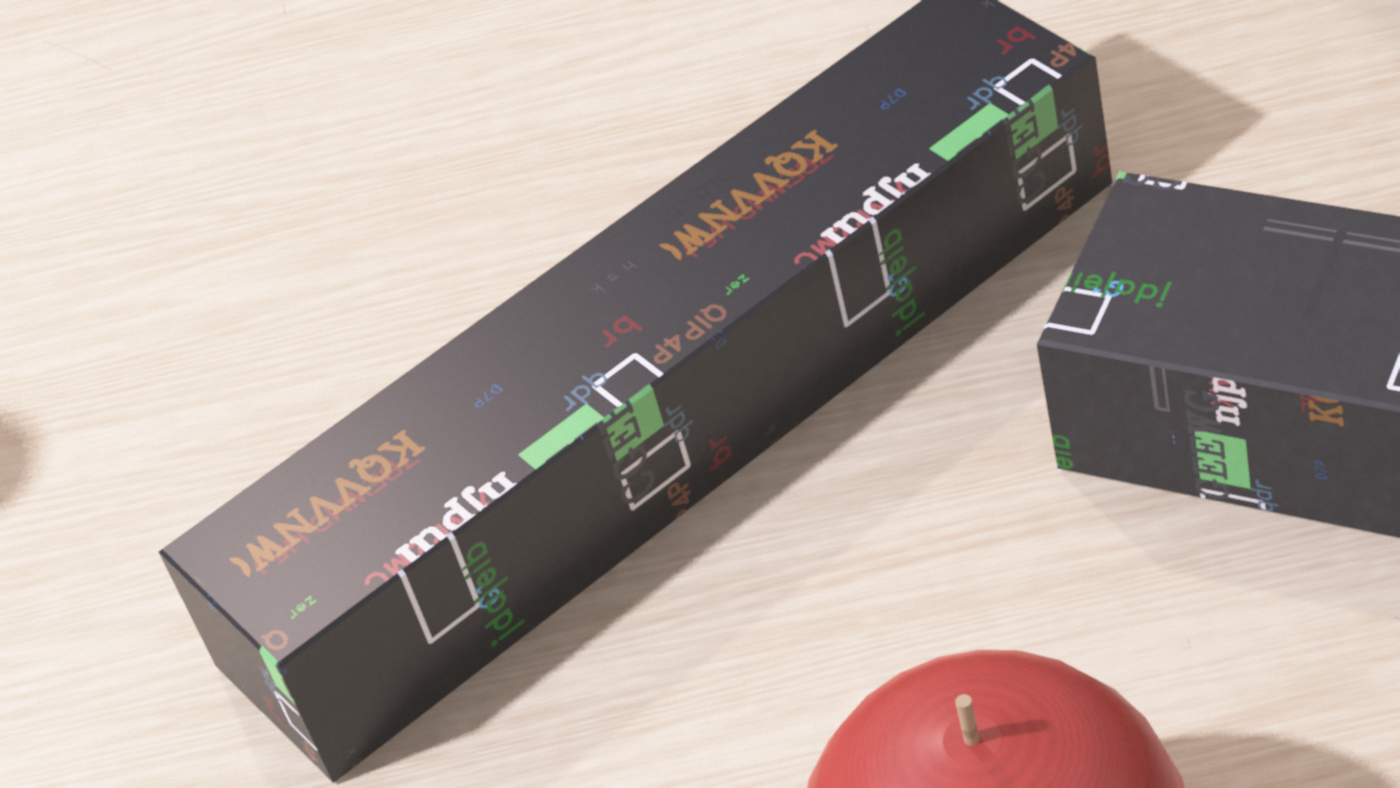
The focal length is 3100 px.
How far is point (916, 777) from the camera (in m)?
0.490
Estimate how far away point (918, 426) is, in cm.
62.0
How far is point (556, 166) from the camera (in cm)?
69.4
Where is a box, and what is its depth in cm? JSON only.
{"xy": [639, 374], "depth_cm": 59.2}
